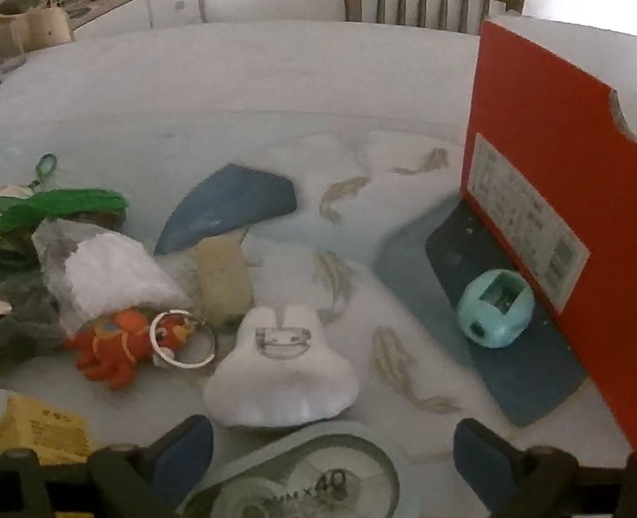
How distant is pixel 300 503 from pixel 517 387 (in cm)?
10.0

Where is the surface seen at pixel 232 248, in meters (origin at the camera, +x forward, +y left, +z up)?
(0.219, 0.040, 0.005)

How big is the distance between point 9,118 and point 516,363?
0.543 metres

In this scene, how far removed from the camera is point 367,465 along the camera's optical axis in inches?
5.61

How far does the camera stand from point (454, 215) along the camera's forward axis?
0.854 feet

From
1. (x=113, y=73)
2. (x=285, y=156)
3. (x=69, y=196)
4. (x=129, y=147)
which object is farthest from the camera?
(x=113, y=73)

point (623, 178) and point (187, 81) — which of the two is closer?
point (623, 178)

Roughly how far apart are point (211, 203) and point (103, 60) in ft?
1.349

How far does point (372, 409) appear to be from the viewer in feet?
0.564

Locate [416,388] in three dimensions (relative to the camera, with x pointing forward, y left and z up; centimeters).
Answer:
(17.8, -3.8, -5.0)

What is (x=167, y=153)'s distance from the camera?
0.326m

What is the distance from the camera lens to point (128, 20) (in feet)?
2.809

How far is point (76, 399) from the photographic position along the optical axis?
17.6 centimetres

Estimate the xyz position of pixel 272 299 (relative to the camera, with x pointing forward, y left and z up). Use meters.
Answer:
(0.216, 0.021, -0.018)

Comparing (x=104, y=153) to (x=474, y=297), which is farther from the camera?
(x=104, y=153)

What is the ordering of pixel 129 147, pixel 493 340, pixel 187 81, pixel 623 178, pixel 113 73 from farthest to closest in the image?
pixel 113 73 → pixel 187 81 → pixel 129 147 → pixel 493 340 → pixel 623 178

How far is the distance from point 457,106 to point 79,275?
317mm

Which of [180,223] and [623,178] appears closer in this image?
[623,178]

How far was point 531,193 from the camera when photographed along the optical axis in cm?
20.3

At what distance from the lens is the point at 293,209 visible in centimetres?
26.7

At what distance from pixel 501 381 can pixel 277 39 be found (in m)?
0.482

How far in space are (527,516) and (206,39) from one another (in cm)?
61.5

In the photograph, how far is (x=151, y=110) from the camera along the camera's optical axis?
391mm
